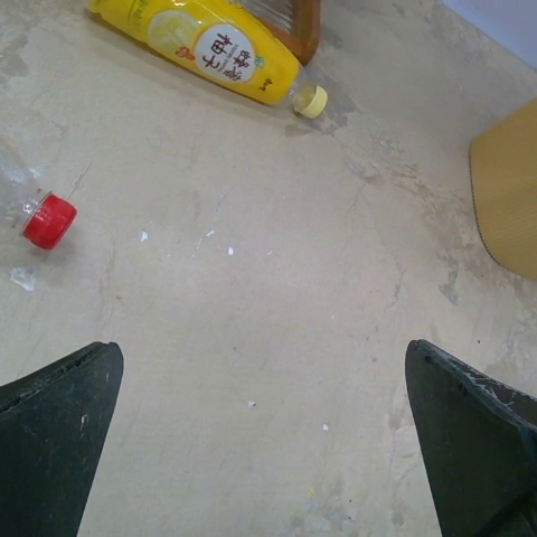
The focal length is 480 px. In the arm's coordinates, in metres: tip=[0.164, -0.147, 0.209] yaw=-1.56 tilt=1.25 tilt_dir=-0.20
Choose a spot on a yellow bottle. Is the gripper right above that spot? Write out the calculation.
Yellow bottle: at (207, 36)
Where the gripper would land: (100, 400)
Offset right in the image ~ 0.032 m
Offset up in the image ~ 0.272 m
Image right, in the arm's axes = (cos(yaw), sin(yaw)) = (cos(-1.56), sin(-1.56)) = (0.011, -1.000)
Image up, in the arm's axes = (-sin(yaw), cos(yaw)) = (1.000, 0.011)
Move = offset right * image right + offset up * image up = 0.032 * (0.011, -1.000) + 0.272 * (1.000, 0.011) = (0.272, -0.029) m
New position = tip + move = (0.164, -0.147) + (0.272, -0.029) = (0.436, -0.176) m
Distance to move = sqrt(0.272**2 + (-0.029)**2) = 0.274 m
Lined up (within 0.02 m)? 0.274 >= 0.02, so no
